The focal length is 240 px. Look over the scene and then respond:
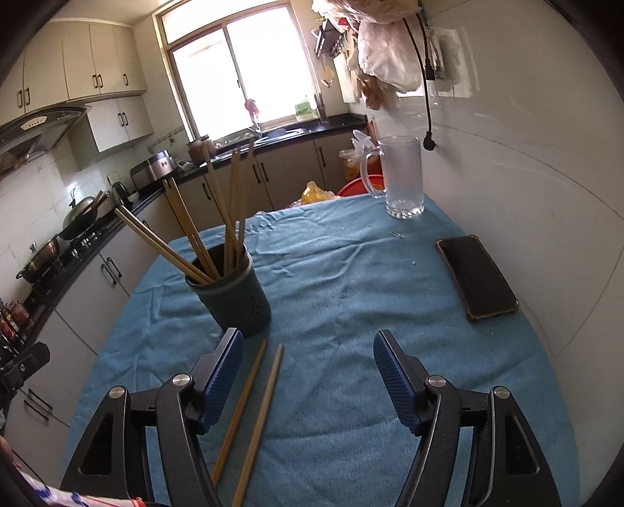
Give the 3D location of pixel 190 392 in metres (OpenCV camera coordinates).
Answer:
(-0.042, 0.044, 0.070)

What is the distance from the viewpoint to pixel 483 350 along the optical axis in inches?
7.81

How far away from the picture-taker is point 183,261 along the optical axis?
25.4 centimetres

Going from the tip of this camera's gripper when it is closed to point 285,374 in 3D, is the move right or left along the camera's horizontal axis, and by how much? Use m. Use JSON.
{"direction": "left", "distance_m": 0.026}

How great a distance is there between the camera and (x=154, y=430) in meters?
0.201

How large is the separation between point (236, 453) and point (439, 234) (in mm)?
434

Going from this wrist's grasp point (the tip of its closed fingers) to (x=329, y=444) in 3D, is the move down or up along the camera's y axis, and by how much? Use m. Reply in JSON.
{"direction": "down", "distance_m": 0.123}

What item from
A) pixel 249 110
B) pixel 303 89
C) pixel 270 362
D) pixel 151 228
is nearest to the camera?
pixel 270 362

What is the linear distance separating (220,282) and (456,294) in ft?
0.945

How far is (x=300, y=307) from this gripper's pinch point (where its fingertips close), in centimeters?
19.3

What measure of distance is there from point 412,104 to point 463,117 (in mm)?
292

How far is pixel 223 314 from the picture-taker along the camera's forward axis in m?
0.268

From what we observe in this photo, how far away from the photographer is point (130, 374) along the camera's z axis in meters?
0.275

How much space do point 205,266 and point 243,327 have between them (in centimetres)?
9.0

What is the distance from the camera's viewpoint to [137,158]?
169.8 centimetres

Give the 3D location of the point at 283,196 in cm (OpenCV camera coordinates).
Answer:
(-16.1, -47.7, 151.7)

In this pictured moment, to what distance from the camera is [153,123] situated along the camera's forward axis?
5.016 ft

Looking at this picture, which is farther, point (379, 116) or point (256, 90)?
point (256, 90)

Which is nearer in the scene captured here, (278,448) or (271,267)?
(278,448)

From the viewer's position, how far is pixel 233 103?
63.67 inches

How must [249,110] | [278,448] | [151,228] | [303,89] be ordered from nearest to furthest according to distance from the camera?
[278,448] < [151,228] < [249,110] < [303,89]

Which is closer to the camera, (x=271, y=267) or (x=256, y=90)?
(x=271, y=267)

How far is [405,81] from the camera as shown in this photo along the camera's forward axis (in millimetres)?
448

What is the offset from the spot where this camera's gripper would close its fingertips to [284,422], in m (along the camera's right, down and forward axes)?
(-0.024, 0.114, 0.072)

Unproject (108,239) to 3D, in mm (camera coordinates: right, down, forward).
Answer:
(-1034, -157, 916)

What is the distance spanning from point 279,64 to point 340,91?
1.903 ft

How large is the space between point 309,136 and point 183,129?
1234 millimetres
